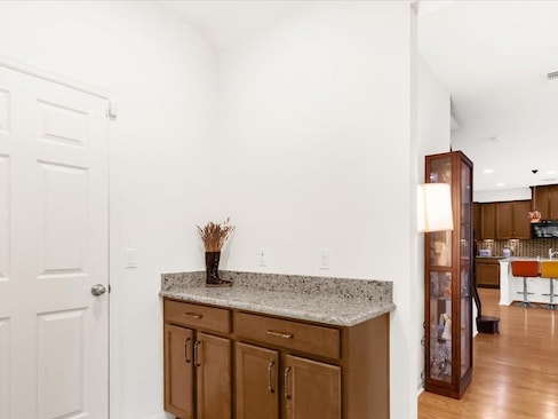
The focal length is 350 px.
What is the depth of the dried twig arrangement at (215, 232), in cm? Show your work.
Endpoints: (196, 228), (234, 228)
True span ≈ 29.5 cm
Span in the image = 234 - 196 = 38 px
Distance from the camera = focal length * true span / span in the image = 350 * 29.5 / 38 = 271.7 cm
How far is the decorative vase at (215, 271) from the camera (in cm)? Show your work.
Endpoints: (218, 250), (218, 286)
True span ≈ 27.3 cm
Span in the image = 286 - 250 = 36 px
Distance from the camera = focal length * true span / span in the image = 350 * 27.3 / 36 = 265.4 cm
